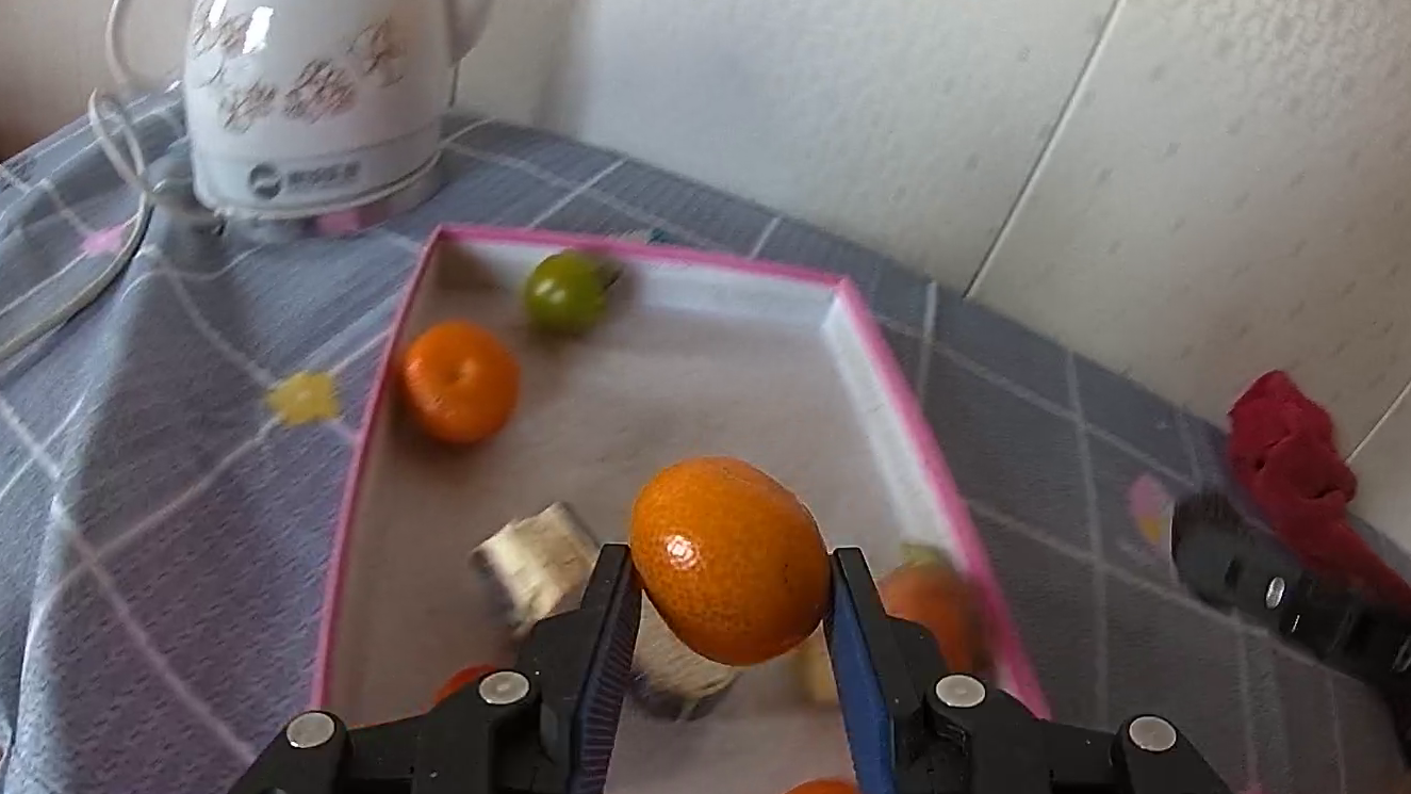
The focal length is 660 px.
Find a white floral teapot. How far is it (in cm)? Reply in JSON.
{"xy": [320, 44], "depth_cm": 20.9}
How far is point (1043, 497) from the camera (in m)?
0.28
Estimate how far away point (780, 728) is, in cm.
16.8
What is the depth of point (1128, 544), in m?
0.27
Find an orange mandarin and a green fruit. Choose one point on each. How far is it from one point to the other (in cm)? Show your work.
Orange mandarin: pixel (729, 561), depth ≈ 10.5 cm
Green fruit: pixel (570, 289), depth ≈ 24.5 cm
Gap across the image ≈ 9.1 cm
Depth gap = 24.5 − 10.5 = 14.0 cm
Total distance = √(gap across the image² + depth gap²) = √(9.1² + 14.0²) = 16.7 cm
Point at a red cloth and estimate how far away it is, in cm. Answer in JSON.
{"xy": [1289, 459], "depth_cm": 28.5}
